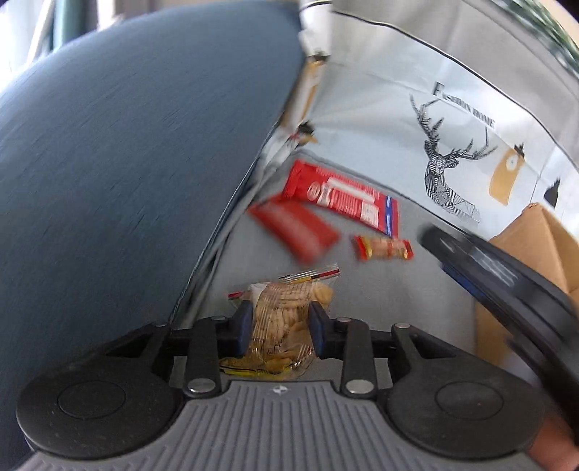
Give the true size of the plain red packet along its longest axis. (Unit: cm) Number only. 7.9
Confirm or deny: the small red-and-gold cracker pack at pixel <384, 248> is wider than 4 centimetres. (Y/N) N
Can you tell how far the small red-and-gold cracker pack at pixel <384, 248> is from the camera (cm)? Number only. 26.9
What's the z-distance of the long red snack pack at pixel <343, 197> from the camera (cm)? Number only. 29.1
